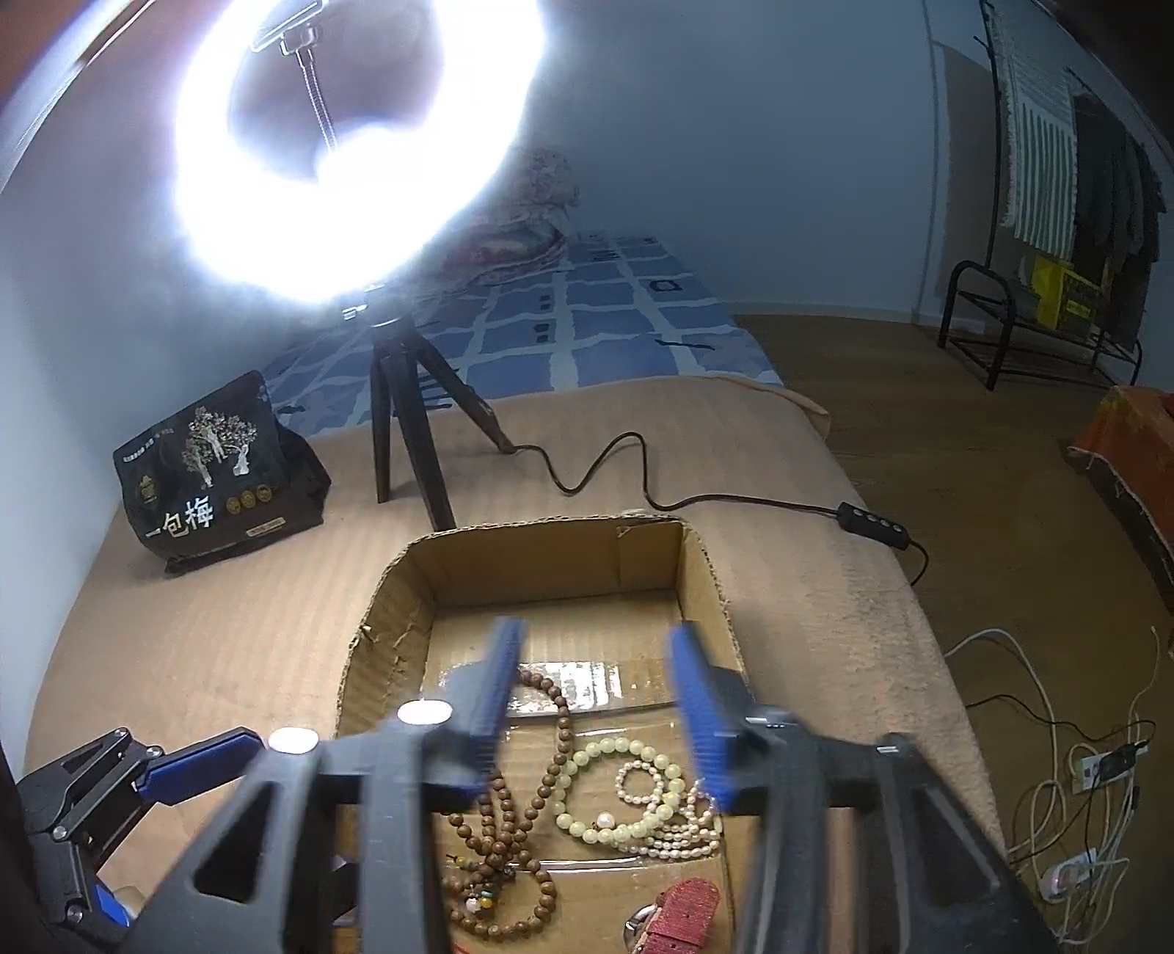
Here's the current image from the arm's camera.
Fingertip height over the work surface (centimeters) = 12
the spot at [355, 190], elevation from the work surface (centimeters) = 26
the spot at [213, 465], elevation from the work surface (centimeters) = 9
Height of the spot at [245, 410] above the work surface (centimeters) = 12
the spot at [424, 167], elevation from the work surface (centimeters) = 26
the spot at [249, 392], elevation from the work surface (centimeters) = 14
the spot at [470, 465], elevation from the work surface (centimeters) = 0
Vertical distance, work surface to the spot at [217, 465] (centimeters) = 9
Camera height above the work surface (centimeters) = 24
